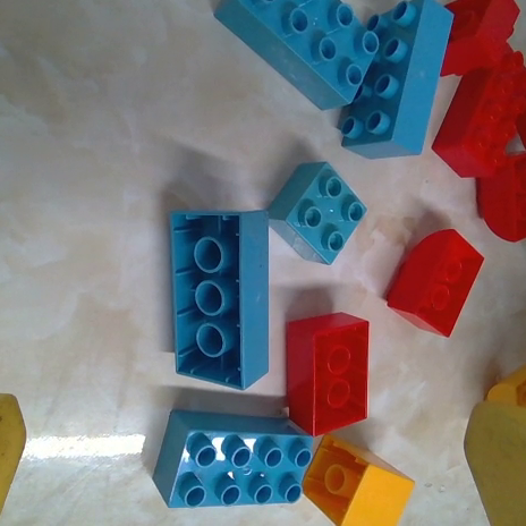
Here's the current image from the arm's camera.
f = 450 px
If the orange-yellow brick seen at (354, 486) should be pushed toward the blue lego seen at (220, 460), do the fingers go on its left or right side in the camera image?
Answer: right
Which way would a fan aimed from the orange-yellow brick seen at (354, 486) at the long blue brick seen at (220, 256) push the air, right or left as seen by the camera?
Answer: left
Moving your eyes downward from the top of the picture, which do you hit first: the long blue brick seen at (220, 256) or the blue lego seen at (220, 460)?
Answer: the long blue brick
